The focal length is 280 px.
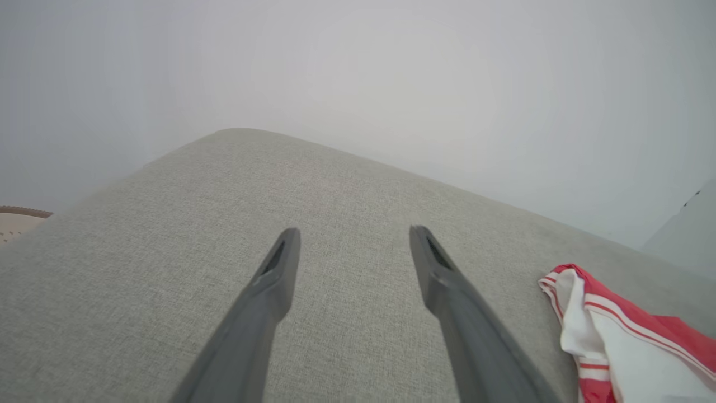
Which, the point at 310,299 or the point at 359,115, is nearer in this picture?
the point at 310,299

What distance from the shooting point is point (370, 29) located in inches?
21.04

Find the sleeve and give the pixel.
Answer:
(615, 336)

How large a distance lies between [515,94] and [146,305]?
2.174 ft

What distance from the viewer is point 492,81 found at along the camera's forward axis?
0.551m

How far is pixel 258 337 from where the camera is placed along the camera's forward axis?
65 mm

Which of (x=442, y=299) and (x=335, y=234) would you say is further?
(x=335, y=234)

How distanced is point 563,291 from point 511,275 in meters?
0.048

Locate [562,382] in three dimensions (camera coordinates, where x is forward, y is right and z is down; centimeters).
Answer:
(21.1, 16.5, 15.2)

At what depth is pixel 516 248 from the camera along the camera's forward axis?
34.3 cm

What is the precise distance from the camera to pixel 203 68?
2.026 ft

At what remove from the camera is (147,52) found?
61.8 cm

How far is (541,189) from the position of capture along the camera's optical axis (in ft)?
2.139

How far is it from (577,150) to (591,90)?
131 millimetres

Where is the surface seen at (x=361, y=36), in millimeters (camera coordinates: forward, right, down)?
(543, 10, -310)

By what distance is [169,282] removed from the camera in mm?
201

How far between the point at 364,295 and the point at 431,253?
164 mm

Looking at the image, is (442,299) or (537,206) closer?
(442,299)
